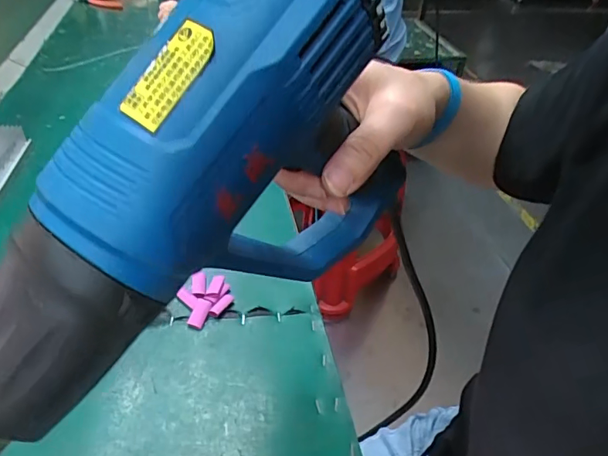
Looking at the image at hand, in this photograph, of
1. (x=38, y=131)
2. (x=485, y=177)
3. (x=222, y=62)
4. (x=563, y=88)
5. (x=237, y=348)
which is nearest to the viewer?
(x=222, y=62)

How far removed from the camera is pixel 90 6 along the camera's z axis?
1118 mm

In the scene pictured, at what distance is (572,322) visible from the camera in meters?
0.235

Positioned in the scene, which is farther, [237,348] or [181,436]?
[237,348]

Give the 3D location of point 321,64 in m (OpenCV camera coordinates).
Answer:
(0.006, -0.061, 0.178)

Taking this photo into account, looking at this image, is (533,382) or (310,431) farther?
(310,431)

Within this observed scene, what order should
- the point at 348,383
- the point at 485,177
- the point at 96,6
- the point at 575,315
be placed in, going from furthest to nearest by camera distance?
the point at 348,383 > the point at 96,6 > the point at 485,177 > the point at 575,315

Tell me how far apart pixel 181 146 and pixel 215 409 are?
0.239 metres

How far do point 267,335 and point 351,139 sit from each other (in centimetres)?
21.1

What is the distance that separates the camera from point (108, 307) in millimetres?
163

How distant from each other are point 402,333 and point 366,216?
3.784 feet

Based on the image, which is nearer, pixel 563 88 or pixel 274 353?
pixel 563 88

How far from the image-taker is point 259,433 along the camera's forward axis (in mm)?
327

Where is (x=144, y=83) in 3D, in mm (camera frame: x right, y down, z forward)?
(-56, -51, 165)

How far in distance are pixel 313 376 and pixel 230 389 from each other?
64 mm

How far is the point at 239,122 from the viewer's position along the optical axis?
0.167 meters

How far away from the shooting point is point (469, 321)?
1.511 m

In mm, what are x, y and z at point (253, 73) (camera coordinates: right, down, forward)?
(-18, -53, 164)

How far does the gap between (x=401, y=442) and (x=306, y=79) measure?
441 millimetres

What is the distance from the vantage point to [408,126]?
0.828 feet

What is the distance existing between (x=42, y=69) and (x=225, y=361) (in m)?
0.666

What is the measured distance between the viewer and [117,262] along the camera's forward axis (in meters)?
0.159

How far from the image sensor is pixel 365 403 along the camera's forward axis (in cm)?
125.5
